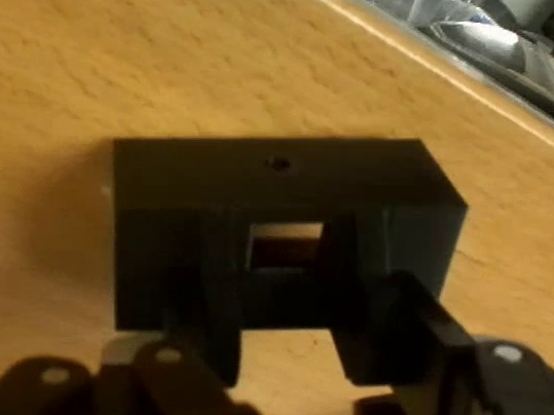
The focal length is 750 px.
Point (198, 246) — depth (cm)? 16.0 cm from the camera.
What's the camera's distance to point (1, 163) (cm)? I'd estimate 17.4 cm.
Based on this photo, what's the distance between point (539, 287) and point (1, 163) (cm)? Roughly 15.8 cm.
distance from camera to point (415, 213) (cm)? Somewhere near 16.8 cm.
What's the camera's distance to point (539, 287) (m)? Maybe 0.237 m.
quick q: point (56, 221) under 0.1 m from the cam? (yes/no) No
